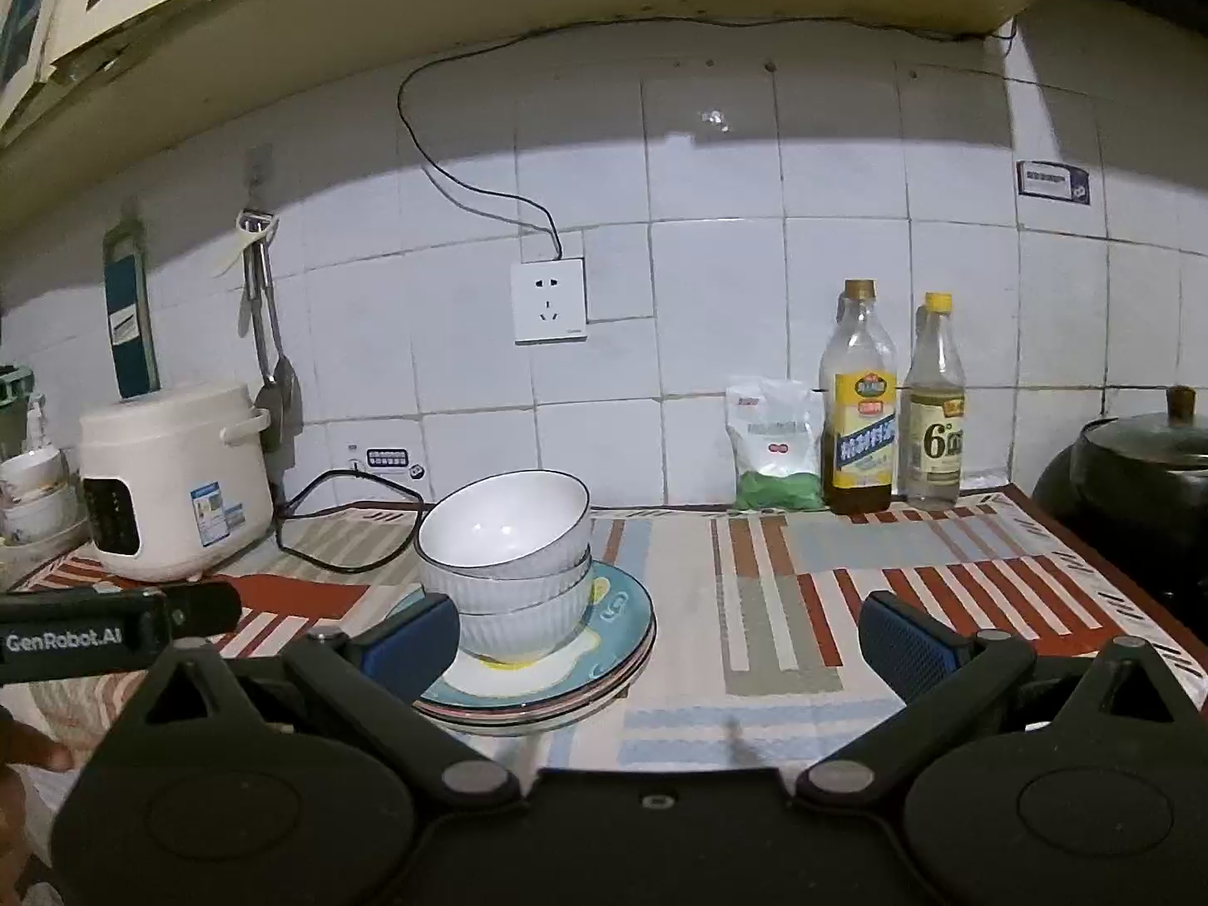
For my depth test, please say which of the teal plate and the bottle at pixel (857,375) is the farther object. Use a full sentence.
Of the teal plate and the bottle at pixel (857,375), the one farther from the camera is the bottle.
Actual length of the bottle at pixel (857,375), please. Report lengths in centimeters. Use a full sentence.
From one end to the other, the bottle at pixel (857,375) is roughly 25.8 cm.
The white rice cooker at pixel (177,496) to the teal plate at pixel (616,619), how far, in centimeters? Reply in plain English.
Straight-line distance, the white rice cooker at pixel (177,496) to the teal plate at pixel (616,619): 50.5 cm.
